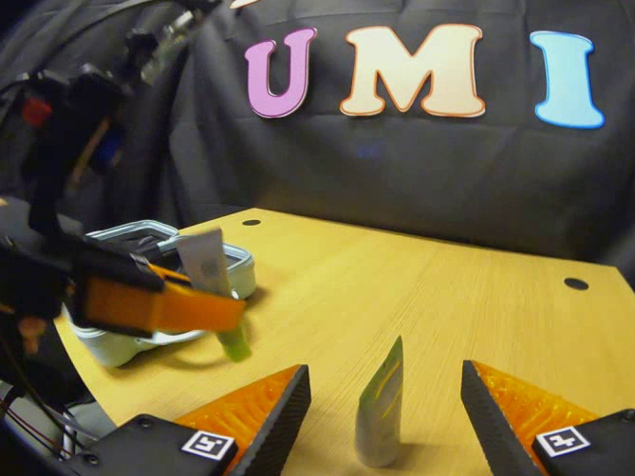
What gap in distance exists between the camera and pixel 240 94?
2.996ft

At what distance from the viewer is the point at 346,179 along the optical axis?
813 millimetres

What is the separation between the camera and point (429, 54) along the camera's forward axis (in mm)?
592

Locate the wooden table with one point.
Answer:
(443, 304)

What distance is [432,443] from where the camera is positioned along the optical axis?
0.217 metres

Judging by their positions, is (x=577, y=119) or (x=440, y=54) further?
(x=440, y=54)

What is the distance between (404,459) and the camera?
20.3cm

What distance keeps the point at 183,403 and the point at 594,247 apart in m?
0.884

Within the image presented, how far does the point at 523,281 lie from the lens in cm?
49.7

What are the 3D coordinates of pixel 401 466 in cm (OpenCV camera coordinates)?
(5.8, 23.8, 19.6)

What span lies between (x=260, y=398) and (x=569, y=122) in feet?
2.565

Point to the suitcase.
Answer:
(133, 344)

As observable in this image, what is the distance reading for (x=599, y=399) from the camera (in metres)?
0.189

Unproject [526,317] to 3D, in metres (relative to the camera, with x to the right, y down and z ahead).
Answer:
(0.326, 0.149, 0.387)

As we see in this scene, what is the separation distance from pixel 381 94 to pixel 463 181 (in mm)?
332

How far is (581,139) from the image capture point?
46.0 centimetres

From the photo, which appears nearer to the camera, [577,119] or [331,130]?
[577,119]

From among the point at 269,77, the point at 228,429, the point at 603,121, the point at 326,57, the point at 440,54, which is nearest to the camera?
the point at 228,429

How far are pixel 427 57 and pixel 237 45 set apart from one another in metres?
0.697
